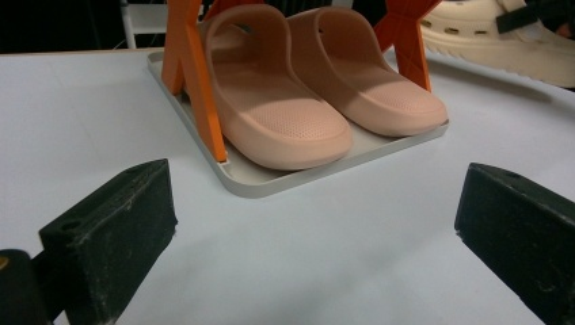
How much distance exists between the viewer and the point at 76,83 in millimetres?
285

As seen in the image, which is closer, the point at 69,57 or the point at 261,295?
the point at 261,295

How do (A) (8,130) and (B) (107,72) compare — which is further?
(B) (107,72)

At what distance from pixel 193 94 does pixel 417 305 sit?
0.187 metres

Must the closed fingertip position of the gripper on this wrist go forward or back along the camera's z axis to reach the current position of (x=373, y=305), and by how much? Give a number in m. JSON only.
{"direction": "forward", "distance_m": 0.030}

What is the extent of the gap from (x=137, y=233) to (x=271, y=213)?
117 millimetres

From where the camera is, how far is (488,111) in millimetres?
358

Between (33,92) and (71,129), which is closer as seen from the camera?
(71,129)

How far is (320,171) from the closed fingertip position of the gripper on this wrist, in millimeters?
101

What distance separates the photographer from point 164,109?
0.268m

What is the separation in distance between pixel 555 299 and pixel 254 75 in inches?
9.99

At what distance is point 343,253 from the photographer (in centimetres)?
16.6

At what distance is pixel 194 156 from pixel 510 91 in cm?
46.0

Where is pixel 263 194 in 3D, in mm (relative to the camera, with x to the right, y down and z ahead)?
(-16, 21, 193)

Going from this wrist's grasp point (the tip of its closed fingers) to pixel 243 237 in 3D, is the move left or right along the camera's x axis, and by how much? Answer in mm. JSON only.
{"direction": "left", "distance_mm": 35}

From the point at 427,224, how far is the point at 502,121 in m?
0.231

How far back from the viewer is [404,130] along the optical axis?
25.5 centimetres

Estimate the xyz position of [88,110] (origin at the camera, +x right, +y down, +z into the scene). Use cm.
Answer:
(-17.1, -4.5, 25.1)

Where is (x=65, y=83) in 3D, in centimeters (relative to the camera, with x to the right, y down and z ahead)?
(-21.6, -7.8, 28.4)

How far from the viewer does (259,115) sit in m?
0.205

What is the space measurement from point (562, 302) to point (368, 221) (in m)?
0.125

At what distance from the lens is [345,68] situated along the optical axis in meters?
0.304

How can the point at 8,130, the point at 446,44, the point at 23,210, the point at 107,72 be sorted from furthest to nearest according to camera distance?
1. the point at 446,44
2. the point at 107,72
3. the point at 8,130
4. the point at 23,210

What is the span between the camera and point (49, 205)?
168 mm

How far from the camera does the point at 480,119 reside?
1.100 feet

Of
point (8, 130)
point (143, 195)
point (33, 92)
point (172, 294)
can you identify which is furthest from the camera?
point (33, 92)

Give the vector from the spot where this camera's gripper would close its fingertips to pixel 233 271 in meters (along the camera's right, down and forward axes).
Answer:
(-0.037, 0.048, 0.036)
